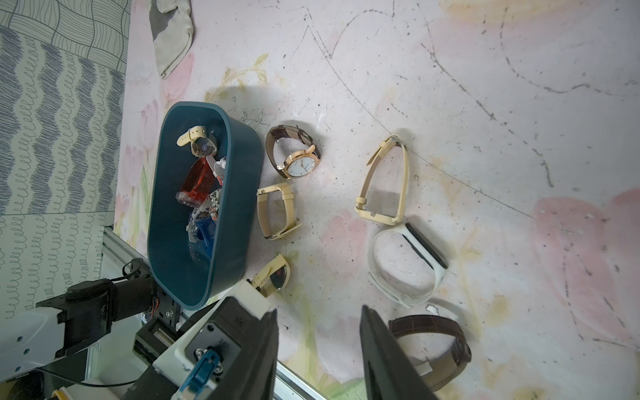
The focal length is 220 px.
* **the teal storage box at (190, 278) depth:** 34.5 centimetres
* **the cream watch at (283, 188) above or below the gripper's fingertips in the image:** above
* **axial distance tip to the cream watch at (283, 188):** 17.9 centimetres
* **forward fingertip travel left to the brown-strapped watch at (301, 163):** 17.9 centimetres
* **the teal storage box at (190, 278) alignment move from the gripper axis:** 19.7 centimetres to the left, then 17.2 centimetres down
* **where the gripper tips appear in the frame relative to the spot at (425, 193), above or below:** below
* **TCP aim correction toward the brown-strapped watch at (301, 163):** 1.9 centimetres to the left, then 0.5 centimetres up
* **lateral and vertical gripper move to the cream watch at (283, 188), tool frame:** 4.1 centimetres to the left, then 2.4 centimetres down
